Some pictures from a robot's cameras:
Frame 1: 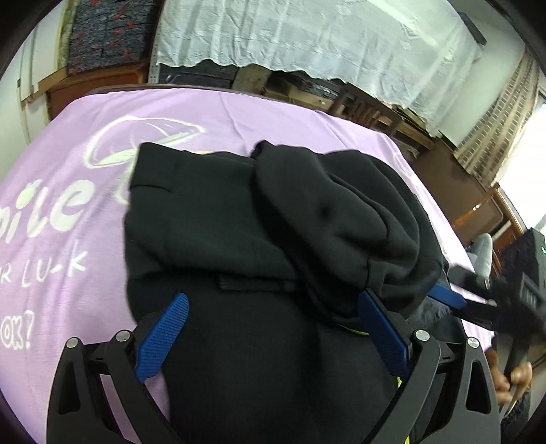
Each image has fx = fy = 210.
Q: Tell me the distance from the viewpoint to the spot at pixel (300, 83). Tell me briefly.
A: Around 34.5 in.
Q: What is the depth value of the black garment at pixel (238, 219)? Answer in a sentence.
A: It's about 5.7 in away.
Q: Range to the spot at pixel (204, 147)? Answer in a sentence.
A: The depth is 8.9 in.
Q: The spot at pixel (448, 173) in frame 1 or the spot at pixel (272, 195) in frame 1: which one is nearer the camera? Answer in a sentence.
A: It's the spot at pixel (272, 195) in frame 1.
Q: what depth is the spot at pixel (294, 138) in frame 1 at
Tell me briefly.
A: Close to 12.8 in.
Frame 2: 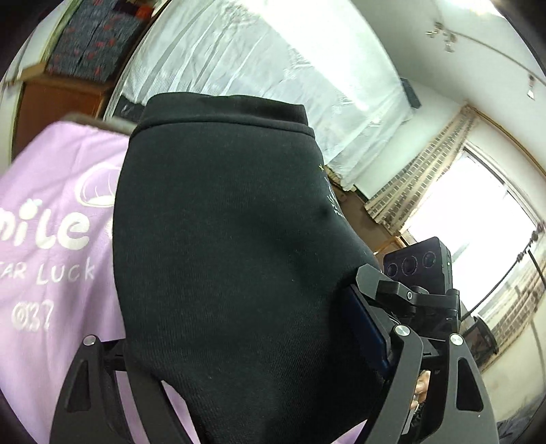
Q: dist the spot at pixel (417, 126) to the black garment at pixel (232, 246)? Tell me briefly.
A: About 79.3 in apart.
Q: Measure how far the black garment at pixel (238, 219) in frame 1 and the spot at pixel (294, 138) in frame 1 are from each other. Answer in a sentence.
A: I get 9.5 in.
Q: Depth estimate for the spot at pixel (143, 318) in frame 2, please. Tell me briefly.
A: Looks like 2.4 in.
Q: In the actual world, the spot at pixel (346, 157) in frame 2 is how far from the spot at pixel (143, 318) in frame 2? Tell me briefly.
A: Straight line: 64.6 in.
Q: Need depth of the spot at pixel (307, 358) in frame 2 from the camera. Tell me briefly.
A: Around 2.9 in.
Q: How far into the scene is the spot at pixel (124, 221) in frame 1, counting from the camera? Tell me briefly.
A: About 5.3 in from the camera.
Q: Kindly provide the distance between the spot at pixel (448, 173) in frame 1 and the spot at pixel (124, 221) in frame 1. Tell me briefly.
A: Close to 66.7 in.
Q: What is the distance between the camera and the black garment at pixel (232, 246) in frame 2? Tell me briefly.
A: 3.4 in from the camera.
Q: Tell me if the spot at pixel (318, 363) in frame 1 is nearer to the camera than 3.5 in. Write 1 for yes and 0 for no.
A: 0
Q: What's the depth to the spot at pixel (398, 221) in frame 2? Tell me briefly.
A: About 56.2 in.
